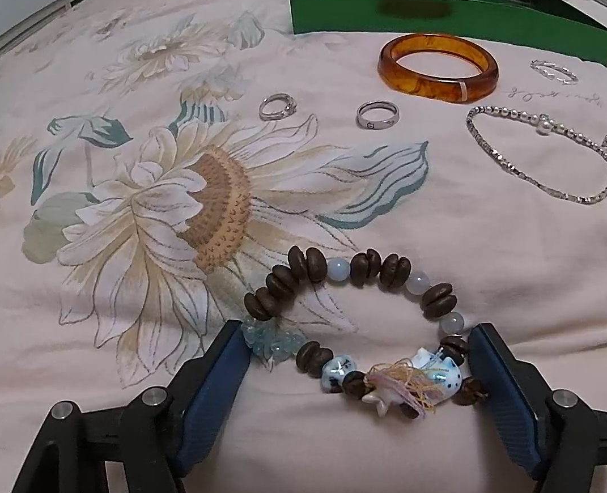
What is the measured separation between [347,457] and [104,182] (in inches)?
6.06

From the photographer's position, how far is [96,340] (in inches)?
3.97

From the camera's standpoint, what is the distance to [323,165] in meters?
0.14

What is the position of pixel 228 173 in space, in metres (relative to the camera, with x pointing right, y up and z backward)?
(-0.031, 0.029, -0.138)

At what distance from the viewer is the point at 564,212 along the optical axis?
4.35 inches

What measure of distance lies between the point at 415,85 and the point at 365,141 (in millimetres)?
62

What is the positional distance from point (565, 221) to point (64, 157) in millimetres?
260

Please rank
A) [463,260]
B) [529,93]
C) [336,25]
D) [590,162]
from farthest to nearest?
[336,25], [529,93], [590,162], [463,260]

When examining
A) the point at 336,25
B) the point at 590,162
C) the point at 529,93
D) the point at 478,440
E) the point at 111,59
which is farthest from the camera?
the point at 111,59

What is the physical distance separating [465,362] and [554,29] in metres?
0.29

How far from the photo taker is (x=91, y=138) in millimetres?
178

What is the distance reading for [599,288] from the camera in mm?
89

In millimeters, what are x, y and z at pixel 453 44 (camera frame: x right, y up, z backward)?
(99, 140, -195)

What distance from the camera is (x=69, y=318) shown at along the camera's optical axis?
0.11 meters

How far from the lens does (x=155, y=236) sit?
0.400 ft

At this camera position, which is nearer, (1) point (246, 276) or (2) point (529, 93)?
(1) point (246, 276)

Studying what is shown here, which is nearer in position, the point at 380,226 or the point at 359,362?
the point at 359,362

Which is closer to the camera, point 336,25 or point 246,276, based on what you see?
point 246,276

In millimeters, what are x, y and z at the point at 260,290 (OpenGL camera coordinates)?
(-13, -13, -104)

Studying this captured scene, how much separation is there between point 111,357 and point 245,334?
4.7 cm

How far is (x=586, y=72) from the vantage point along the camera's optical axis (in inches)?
7.33

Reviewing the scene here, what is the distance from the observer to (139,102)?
0.651ft

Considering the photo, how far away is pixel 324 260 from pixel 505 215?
69 millimetres
